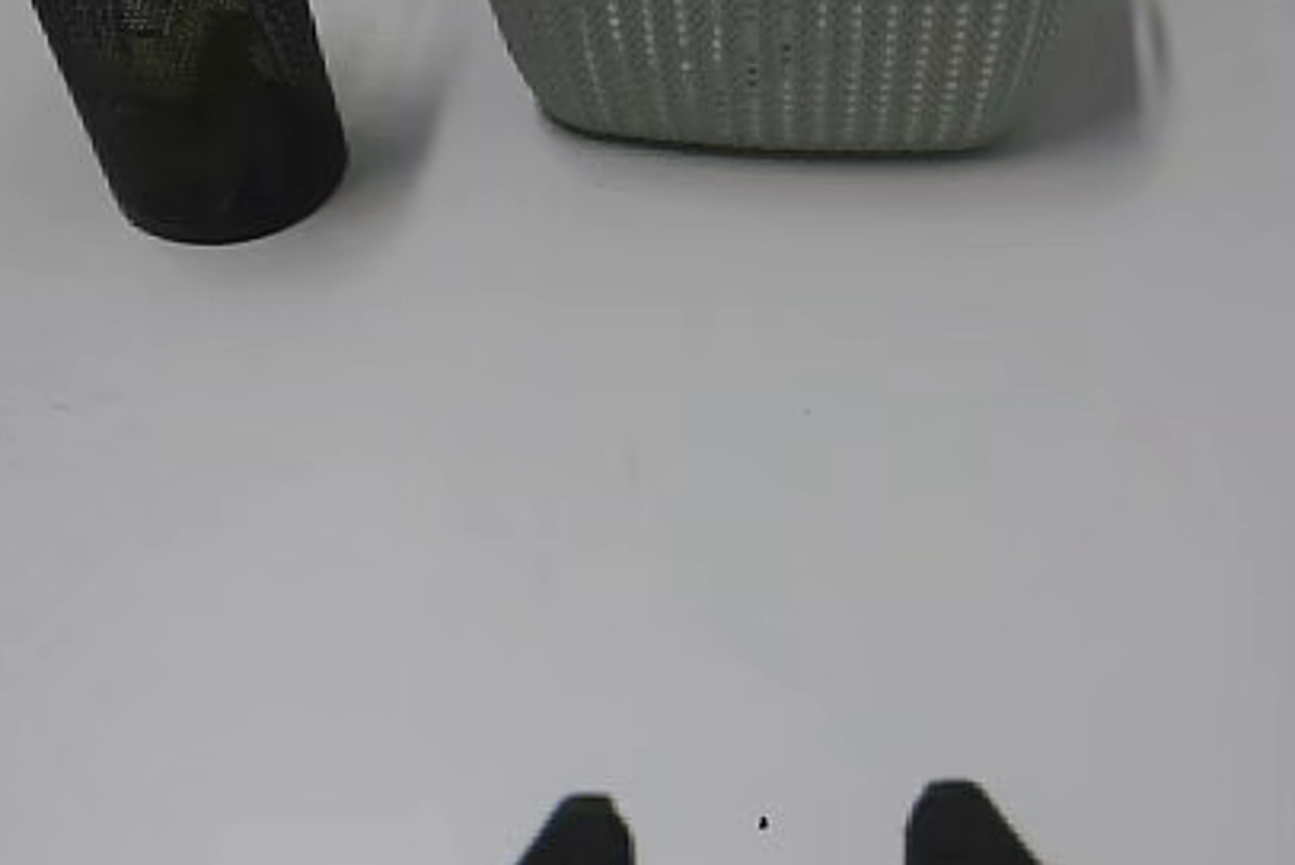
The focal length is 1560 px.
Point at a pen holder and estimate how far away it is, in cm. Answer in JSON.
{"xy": [173, 59], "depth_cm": 44.8}
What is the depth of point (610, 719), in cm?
38.7
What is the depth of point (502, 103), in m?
0.536
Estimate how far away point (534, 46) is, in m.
0.497
